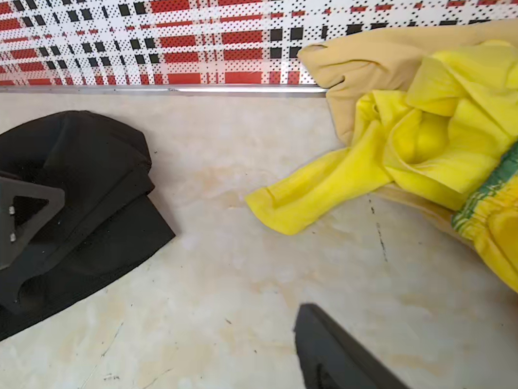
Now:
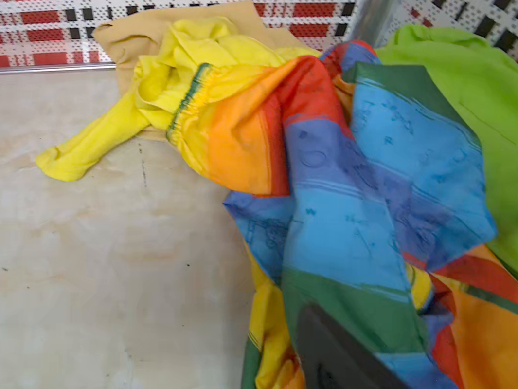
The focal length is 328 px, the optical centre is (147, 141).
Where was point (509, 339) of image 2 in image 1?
out of view
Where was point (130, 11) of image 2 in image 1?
[351, 30]
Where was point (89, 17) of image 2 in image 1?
[297, 36]
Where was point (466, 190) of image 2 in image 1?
out of view
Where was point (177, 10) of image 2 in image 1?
[421, 30]
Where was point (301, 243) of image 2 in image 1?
out of view
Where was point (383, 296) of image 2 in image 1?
out of view
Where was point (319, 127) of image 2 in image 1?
out of view
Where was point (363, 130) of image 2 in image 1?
out of view
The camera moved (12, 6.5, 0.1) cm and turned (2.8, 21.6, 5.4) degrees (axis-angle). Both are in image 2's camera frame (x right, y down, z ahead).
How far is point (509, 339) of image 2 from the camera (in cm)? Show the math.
In image 1: out of view, so can't triangulate
Estimated depth ≈ 22.8 cm
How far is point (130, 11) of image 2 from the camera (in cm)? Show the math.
In image 1: (351, 30)
Lens distortion: small, but non-square pixels can throw off triangulation
Estimated depth ≈ 57.5 cm
